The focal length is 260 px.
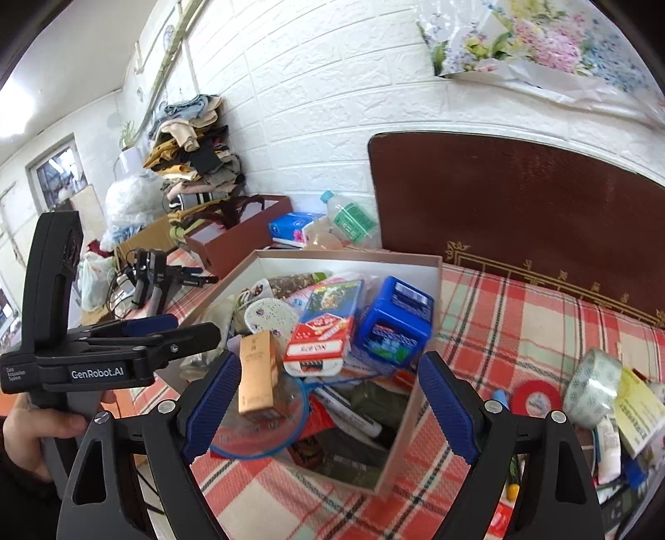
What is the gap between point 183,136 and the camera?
1.802ft

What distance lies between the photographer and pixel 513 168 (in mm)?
286

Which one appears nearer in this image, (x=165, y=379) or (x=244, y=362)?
(x=244, y=362)

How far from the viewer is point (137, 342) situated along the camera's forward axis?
11.5 centimetres

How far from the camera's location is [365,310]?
254 millimetres

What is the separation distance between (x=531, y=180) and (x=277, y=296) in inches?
16.48

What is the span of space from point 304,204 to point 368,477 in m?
0.65

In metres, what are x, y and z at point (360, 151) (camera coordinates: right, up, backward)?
(0.061, 0.272, -0.474)

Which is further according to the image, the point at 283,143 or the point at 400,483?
the point at 283,143

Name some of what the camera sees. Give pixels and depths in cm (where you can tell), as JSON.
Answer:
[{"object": "clear tape roll", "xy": [592, 386]}, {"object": "dark brown board", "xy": [519, 195], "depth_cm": 30.2}, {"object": "plaid cloth", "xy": [519, 324], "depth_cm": 29.9}, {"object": "yellowish packet", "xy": [640, 415]}, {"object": "red tape roll", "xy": [536, 398], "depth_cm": 20.0}, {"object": "gold carton", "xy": [258, 376], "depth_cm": 18.6}]

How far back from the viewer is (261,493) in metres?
0.20

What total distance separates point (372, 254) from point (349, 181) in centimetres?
28.6

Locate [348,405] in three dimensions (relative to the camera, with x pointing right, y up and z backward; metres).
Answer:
(0.015, -0.108, -0.209)

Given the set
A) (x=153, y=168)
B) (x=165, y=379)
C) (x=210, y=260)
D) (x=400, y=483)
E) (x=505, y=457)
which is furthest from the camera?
(x=153, y=168)

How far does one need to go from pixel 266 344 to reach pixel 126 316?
679 millimetres

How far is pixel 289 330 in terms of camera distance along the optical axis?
10.36 inches

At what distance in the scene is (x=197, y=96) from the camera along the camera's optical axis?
0.55 metres

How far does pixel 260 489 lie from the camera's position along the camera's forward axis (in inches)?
8.23
